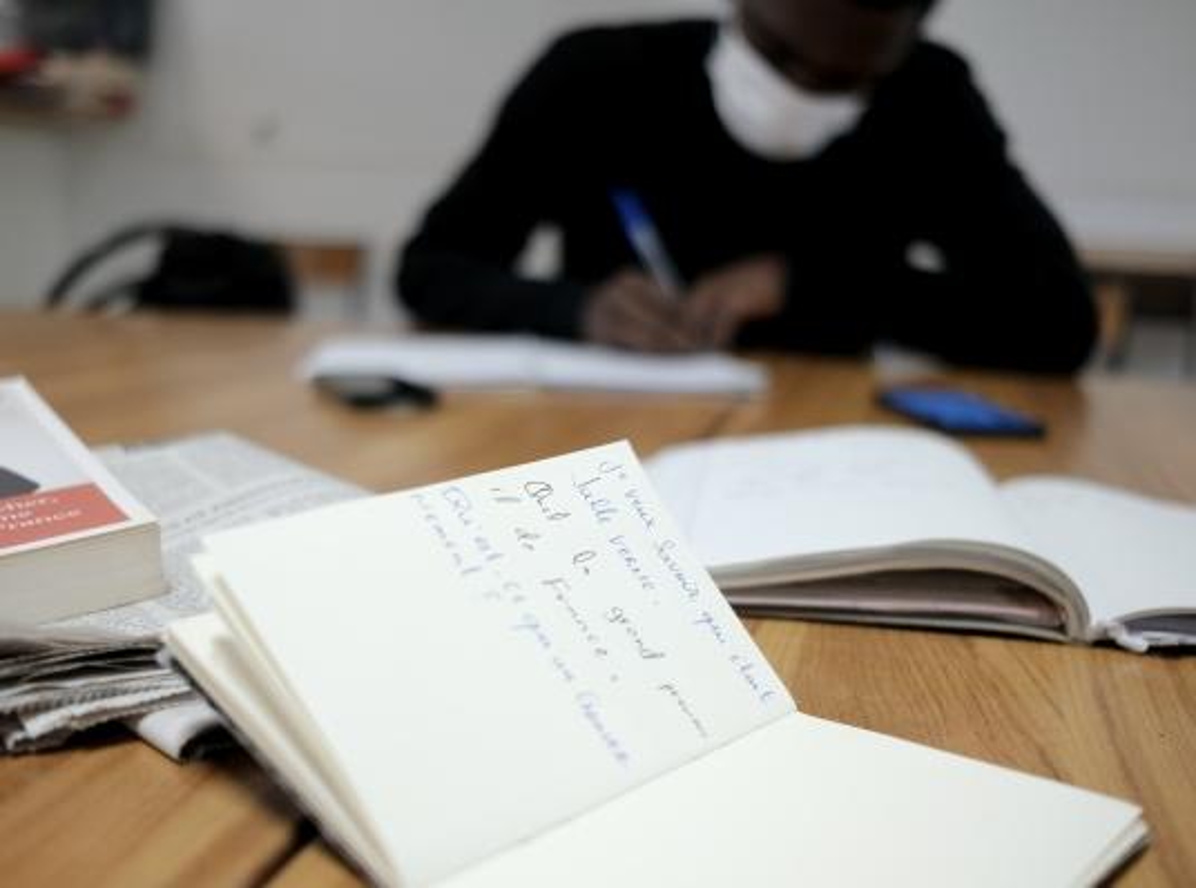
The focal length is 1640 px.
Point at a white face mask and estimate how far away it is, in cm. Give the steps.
Position in the image: (773, 103)
Opposite edges: (706, 61), (831, 139)
Apparent size = sqrt((831 - 706)**2 + (139 - 61)**2) = 147 px
Actual size ~ 11.5 cm
Distance from the camera = focal length * actual size / apparent size = 1640 * 11.5 / 147 = 128.3 cm
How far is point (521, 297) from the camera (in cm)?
121.2
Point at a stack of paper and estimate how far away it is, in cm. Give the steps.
Position in the image: (527, 367)
Opposite edges: (309, 358), (764, 375)
Apparent size = sqrt((764 - 309)**2 + (375 - 358)**2) = 455 px
Actual size ~ 29.8 cm
Distance from the camera = focal length * actual size / apparent size = 1640 * 29.8 / 455 = 107.4 cm
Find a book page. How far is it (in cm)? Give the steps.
Position in the image: (828, 494)
Opposite edges: (663, 494), (994, 494)
Apparent size = 994 - 663 = 331 px
Actual size ~ 16.2 cm
Distance from the camera = focal length * actual size / apparent size = 1640 * 16.2 / 331 = 80.3 cm
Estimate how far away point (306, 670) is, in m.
0.63
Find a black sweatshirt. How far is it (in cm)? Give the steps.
Position in the image: (759, 208)
Opposite edges: (465, 175), (1067, 248)
Apparent size = sqrt((1067 - 465)**2 + (248 - 175)**2) = 606 px
Actual size ~ 50.7 cm
Distance from the camera = focal length * actual size / apparent size = 1640 * 50.7 / 606 = 137.2 cm
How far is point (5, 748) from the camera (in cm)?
66.0
